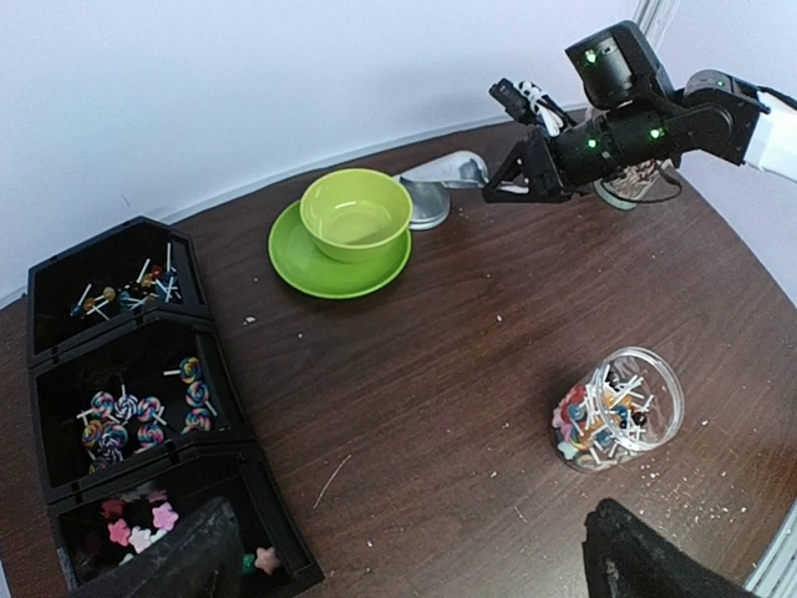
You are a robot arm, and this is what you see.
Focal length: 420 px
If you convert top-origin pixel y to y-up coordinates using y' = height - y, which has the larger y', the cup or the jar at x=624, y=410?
The cup
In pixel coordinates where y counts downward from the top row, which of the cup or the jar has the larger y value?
The jar
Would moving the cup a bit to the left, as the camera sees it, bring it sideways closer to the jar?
No
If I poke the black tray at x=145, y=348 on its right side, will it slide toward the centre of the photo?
No
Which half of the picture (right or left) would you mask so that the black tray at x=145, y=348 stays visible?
Right
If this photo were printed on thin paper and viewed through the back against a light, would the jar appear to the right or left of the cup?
Left
